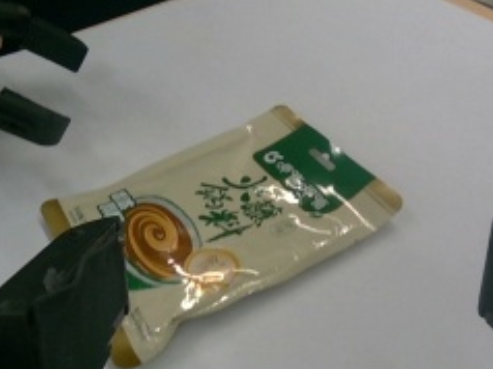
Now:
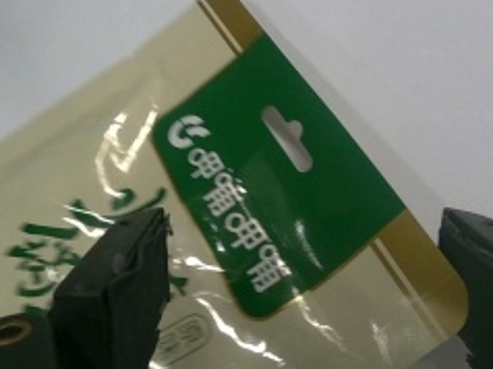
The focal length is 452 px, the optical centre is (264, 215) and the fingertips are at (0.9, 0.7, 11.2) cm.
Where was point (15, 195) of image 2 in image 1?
[189, 175]
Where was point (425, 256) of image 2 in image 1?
[386, 191]
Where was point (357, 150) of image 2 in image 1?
[354, 162]
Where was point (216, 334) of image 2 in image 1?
[300, 225]
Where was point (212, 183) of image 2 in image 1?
[289, 174]
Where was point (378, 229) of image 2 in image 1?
[365, 185]
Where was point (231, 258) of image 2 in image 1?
[303, 199]
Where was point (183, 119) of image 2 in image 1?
[269, 152]
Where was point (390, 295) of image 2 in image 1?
[371, 205]
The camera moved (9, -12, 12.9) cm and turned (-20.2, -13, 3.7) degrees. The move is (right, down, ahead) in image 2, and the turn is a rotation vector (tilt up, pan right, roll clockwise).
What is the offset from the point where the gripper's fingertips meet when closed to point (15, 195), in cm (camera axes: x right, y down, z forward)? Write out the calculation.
In image 1: (189, 175)
Lens distortion: small
Without the rotation = (189, 175) rotated by (20.2, 13, -3.7) degrees = (283, 5)
Parallax in x = 283 - 15 = 268 px
Pixels from centre = 283 - 264 = 19 px
Depth = (focal length * move right - pixels from centre * move ahead) / parallax = (452 * 9 - 19 * 12.9) / 268 = (4068 - 245.1) / 268 = 3822.9 / 268 = 14.3 cm
Right of the camera = (x - centre x) * depth / focal length = (15 - 264) * 14.3 / 452 = -7.9 cm
Down from the camera = (y - centre y) * depth / focal length = (195 - 215) * 14.3 / 452 = -0.6 cm
Offset = (right, down, depth) - fingertips = (-7.9, -0.6, 14.3) - (0.9, 0.7, 11.2) = (-8.8, -1.3, 3.1) cm
Between the fingers? no
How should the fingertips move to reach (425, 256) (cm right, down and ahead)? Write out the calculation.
In image 1: (386, 191)
Lens distortion: small
Without the rotation = (386, 191) rotated by (20.2, 13, -3.7) degrees = (517, -5)
Parallax in y = -5 - 256 = -261 px
Pixels from centre = -5 - 215 = -220 px
Depth = (focal length * move down - pixels from centre * move ahead) / parallax = (452 * (-12) - (-220) * 12.9) / (-261) = (-5424 - (-2838)) / (-261) = -2586 / (-261) = 9.9 cm
Right of the camera = (x - centre x) * depth / focal length = (425 - 264) * 9.9 / 452 = 3.5 cm
Down from the camera = (y - centre y) * depth / focal length = (256 - 215) * 9.9 / 452 = 0.9 cm
Offset = (right, down, depth) - fingertips = (3.5, 0.9, 9.9) - (0.9, 0.7, 11.2) = (2.6, 0.2, -1.3) cm
Between the fingers? maybe
